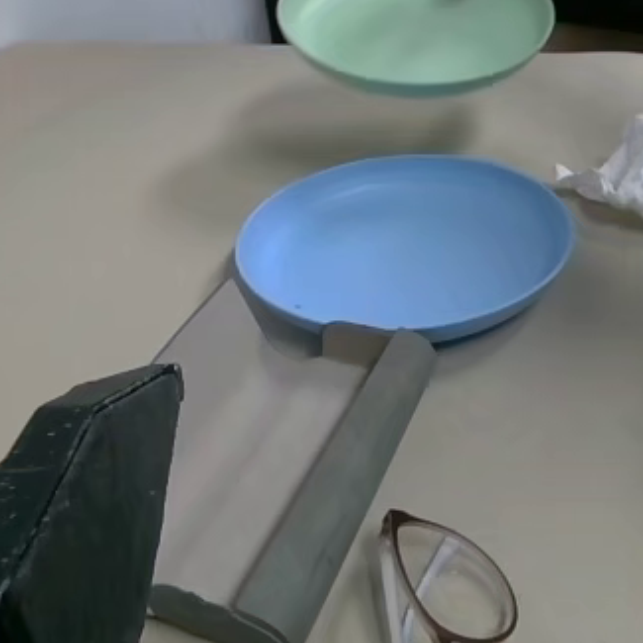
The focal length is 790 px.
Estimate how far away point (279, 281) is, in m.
0.420
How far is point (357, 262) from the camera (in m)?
0.432
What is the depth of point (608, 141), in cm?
53.2
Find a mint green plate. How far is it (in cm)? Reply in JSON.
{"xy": [386, 16], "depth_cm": 55.9}
